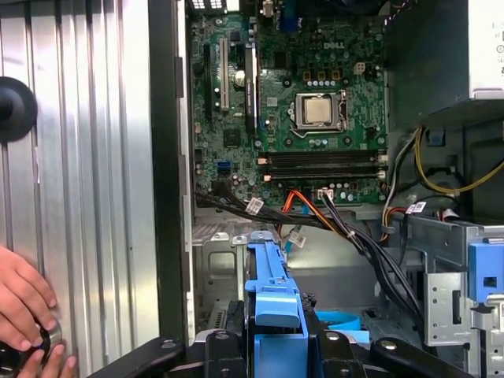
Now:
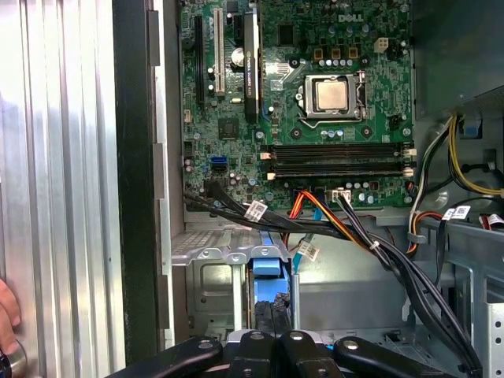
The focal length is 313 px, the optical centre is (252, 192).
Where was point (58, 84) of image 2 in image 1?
[88, 100]
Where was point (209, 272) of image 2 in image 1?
[215, 259]
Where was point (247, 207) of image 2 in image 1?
[247, 203]
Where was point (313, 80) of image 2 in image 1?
[303, 98]
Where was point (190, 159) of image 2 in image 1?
[199, 164]
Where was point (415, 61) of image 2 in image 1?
[388, 81]
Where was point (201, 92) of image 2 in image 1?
[209, 108]
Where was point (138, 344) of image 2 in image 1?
[167, 302]
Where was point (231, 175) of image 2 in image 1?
[234, 177]
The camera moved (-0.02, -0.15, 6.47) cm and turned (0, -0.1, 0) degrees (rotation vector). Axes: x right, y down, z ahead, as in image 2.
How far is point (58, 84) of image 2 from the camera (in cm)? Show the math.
Same point in image 1: (88, 100)
Lens distortion: small
Without the rotation = (88, 100) rotated by (0, 0.1, 0) degrees = (89, 100)
Shift in x = 89 - 58 = 31 px
Pixels from centre = 89 - 252 = -163 px
Depth = (focal length * move right - pixels from centre * move ahead) / shift = (313 * (-0.02) - (-163) * 6.47) / 31 = (-6.26 - (-1054.61)) / 31 = 1048.35 / 31 = 33.8 cm
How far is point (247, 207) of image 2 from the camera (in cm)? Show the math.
Same point in image 1: (247, 203)
Lens distortion: small
Without the rotation = (247, 203) rotated by (0, 0.1, 0) degrees = (248, 203)
Shift in y = 203 - 207 = -4 px, too small to triangulate
Estimated depth ~ 26.9 cm
